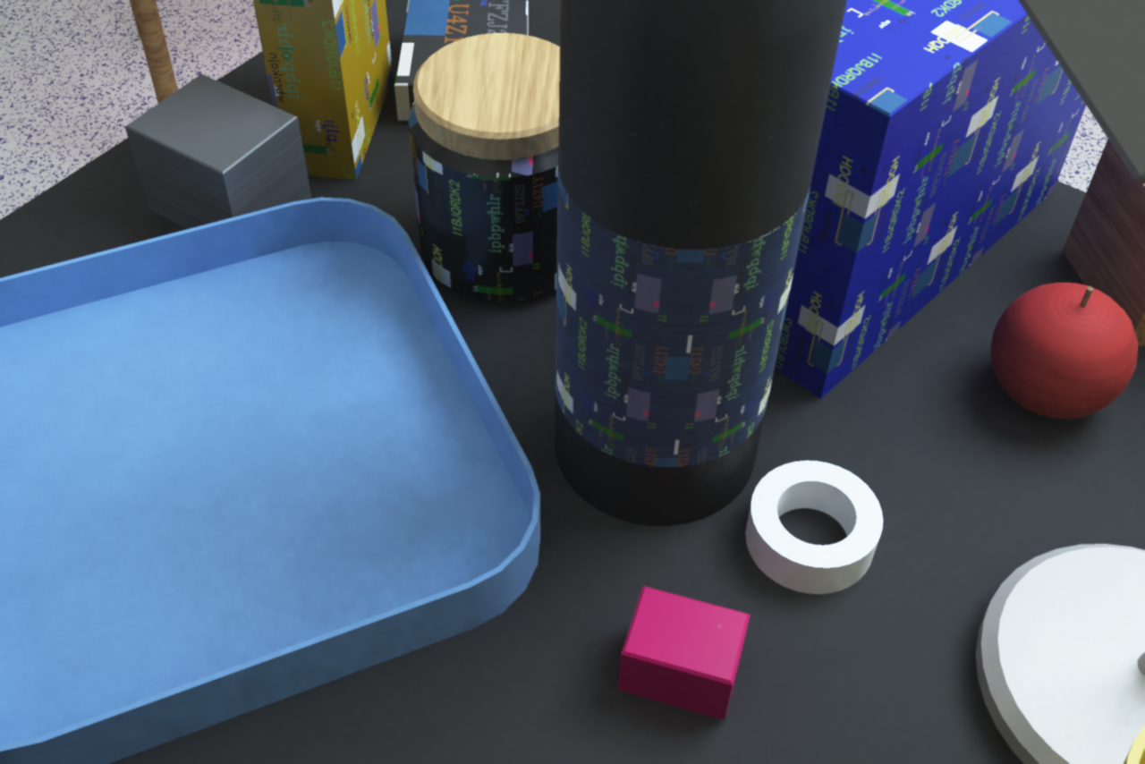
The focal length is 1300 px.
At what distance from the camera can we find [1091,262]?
63.1cm

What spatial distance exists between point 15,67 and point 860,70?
1744mm

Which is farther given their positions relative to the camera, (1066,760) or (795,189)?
(1066,760)

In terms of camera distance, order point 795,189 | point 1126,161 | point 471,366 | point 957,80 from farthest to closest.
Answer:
1. point 471,366
2. point 957,80
3. point 795,189
4. point 1126,161

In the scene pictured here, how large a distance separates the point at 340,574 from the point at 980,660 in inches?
9.80

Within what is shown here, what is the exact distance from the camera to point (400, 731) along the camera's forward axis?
47.7 centimetres

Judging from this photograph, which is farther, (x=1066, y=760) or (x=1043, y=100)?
(x=1043, y=100)

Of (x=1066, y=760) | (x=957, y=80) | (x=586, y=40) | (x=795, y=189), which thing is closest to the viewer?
(x=586, y=40)

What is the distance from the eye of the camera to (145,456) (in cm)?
55.5

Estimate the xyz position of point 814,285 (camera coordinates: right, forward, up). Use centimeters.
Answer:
(10.2, 54.8, 4.1)

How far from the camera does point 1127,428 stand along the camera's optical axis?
22.81 inches

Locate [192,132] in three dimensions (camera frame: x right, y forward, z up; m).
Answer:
(-0.181, 0.621, 0.119)

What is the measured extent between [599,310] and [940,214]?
0.636ft

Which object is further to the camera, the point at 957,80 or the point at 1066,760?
the point at 957,80

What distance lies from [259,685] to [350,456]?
0.384 feet

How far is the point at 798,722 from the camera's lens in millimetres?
482

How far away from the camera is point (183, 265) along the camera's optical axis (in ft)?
2.043

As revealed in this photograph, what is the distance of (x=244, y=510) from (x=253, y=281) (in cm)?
13.7

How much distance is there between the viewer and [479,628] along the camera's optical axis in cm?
50.6

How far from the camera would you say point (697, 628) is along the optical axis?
475mm

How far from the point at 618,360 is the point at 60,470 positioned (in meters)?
0.250

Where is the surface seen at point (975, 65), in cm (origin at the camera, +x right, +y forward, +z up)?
(15.6, 50.5, 12.3)

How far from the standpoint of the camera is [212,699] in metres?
0.465
